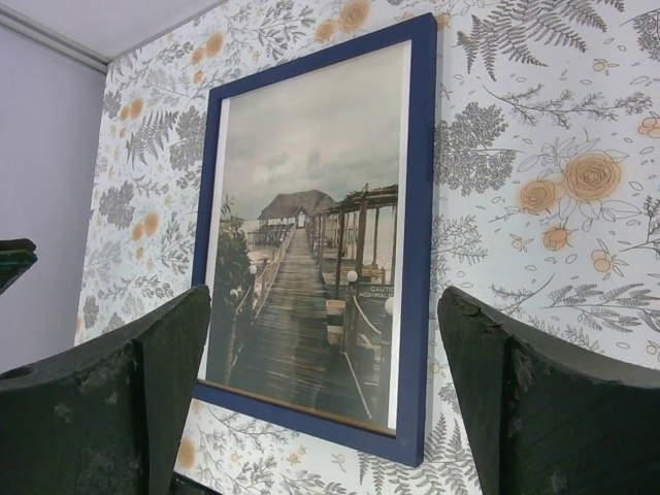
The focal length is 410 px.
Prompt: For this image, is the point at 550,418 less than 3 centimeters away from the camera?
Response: no

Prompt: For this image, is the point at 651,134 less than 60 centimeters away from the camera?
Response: yes

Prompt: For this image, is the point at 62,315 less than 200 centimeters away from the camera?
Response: yes

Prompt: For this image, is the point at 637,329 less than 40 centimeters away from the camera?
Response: yes

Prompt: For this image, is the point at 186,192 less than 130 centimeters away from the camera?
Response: yes

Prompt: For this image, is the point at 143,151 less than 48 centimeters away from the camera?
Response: no

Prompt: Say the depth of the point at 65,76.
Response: 81.3 centimeters

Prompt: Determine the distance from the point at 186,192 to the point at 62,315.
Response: 42.5 centimeters

